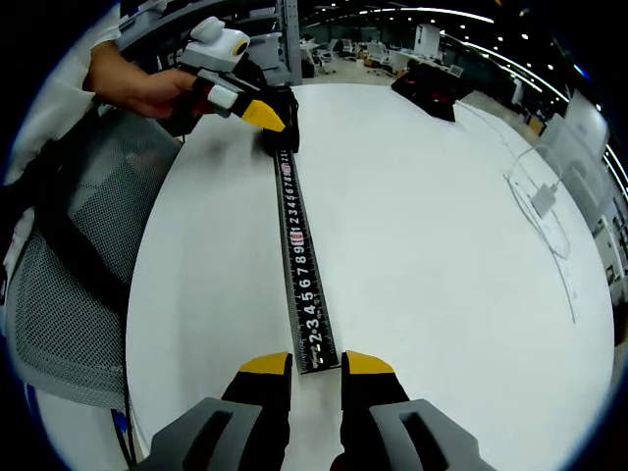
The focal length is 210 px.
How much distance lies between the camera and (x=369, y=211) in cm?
19.5

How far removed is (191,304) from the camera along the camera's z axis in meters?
0.151

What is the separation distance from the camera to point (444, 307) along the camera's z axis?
14.8cm

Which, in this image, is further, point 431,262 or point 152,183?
point 152,183

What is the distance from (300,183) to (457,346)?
21.9cm

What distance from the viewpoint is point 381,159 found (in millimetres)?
235

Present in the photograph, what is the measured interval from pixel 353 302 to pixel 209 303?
11.7 centimetres

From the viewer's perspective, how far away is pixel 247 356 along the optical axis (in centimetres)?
13.3

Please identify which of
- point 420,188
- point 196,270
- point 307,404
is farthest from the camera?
point 420,188

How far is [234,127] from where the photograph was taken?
29.5 centimetres

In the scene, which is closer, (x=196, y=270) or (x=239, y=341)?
(x=239, y=341)

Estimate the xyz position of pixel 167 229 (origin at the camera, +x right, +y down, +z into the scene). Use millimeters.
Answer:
(-169, -23, 189)

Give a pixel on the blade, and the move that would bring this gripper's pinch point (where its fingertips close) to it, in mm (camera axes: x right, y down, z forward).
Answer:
(300,256), offset (-17, -56, 39)

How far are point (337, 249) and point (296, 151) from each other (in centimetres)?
14.9

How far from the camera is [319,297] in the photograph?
0.480ft

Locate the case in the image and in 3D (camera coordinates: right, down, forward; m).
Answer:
(286, 122), at (-0.038, -0.154, 0.216)

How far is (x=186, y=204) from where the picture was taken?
20.5cm

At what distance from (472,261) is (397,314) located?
10.4cm

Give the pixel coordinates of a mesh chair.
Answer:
(70, 286)

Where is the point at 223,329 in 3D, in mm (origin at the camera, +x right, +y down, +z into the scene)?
(-74, 62, 142)
